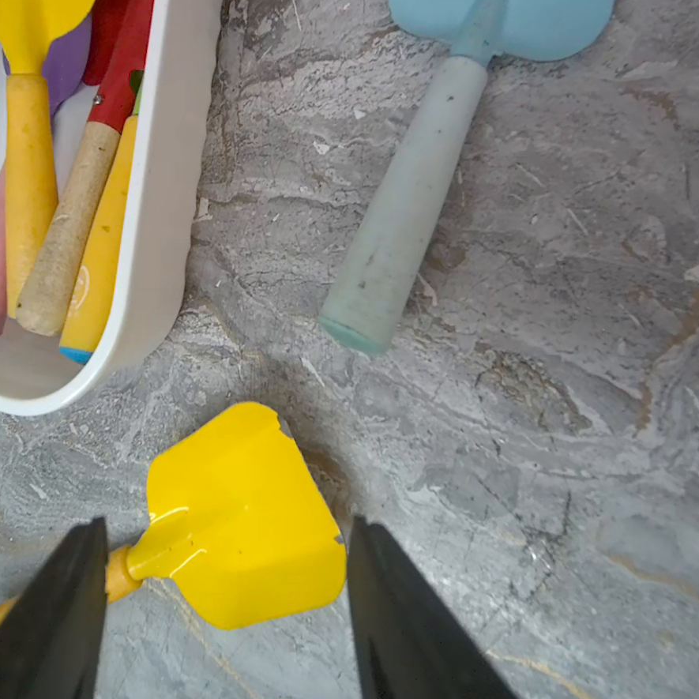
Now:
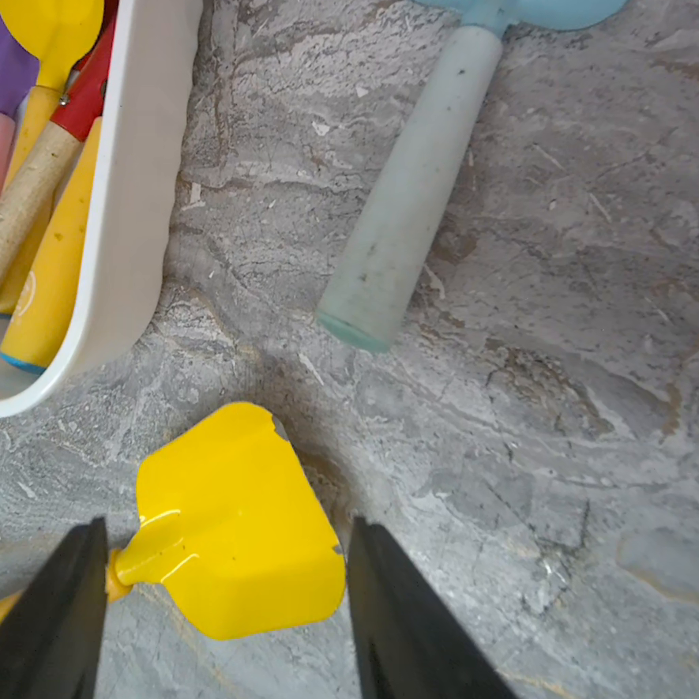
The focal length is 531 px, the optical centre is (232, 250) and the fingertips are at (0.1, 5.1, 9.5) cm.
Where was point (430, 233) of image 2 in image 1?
[423, 244]
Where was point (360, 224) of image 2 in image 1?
[359, 236]
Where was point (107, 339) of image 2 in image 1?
[136, 339]
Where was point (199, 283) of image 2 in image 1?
[206, 292]
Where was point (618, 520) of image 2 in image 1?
[597, 508]
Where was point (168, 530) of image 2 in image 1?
[177, 526]
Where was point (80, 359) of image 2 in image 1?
[115, 357]
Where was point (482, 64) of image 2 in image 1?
[470, 90]
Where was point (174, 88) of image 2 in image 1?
[196, 100]
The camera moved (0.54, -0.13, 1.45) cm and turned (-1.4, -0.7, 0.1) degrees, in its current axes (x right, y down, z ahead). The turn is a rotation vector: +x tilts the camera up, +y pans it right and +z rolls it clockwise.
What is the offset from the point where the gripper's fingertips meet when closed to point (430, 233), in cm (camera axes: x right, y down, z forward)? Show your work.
Same point in image 1: (423, 244)
Lens distortion: small
With the camera's turn undone = (423, 244) rotated by (1.4, 0.7, -0.1) degrees = (430, 231)
Disparity in y = 231 - 233 = -2 px, too small to triangulate
Estimated depth: about 16.5 cm
Right of the camera = (x - centre x) * depth / focal length = (430 - 232) * 16.5 / 531 = 6.2 cm
Down from the camera = (y - centre y) * depth / focal length = (233 - 250) * 16.5 / 531 = -0.5 cm
From the fingertips = (right, down, depth) - fingertips = (6.2, -0.5, 16.5) - (0.1, 5.1, 9.5) = (6.1, -5.6, 7.0) cm
Is that point where the fingertips would close? no
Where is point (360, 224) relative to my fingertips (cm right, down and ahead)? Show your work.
Same point in image 1: (359, 236)
Lens distortion: small
With the camera's turn undone = (359, 236) rotated by (1.4, 0.7, -0.1) degrees = (366, 223)
Disparity in x = 366 - 360 = 6 px, too small to triangulate
Estimated depth: about 16.9 cm
Right of the camera = (x - centre x) * depth / focal length = (360 - 232) * 16.9 / 531 = 4.1 cm
Down from the camera = (y - centre y) * depth / focal length = (224 - 250) * 16.9 / 531 = -0.8 cm
From the fingertips = (right, down, depth) - fingertips = (4.1, -0.8, 16.9) - (0.1, 5.1, 9.5) = (4.0, -5.9, 7.4) cm
Is that point where the fingertips would close? no
